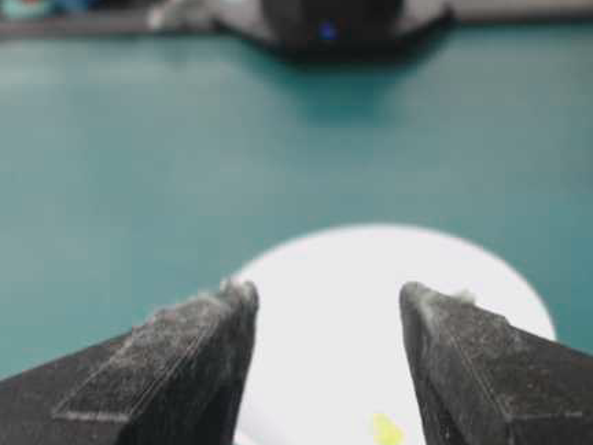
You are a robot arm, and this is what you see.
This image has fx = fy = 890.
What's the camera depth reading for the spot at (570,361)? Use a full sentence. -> Relative to the camera, the spot at (570,361) sits at a depth of 0.105 metres.
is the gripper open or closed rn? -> open
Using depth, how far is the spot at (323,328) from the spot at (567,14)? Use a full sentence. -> The distance separating the spot at (323,328) and the spot at (567,14) is roughly 0.439 metres.
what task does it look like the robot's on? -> unclear, maybe reaching toward a white plate
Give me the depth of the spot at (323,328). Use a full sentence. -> From the lens, the spot at (323,328) is about 0.441 metres away.
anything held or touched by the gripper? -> nothing held, contact unclear
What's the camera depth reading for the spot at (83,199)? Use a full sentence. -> Looking through the camera, the spot at (83,199) is about 0.581 metres away.
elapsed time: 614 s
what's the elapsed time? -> The elapsed time is 614 s.
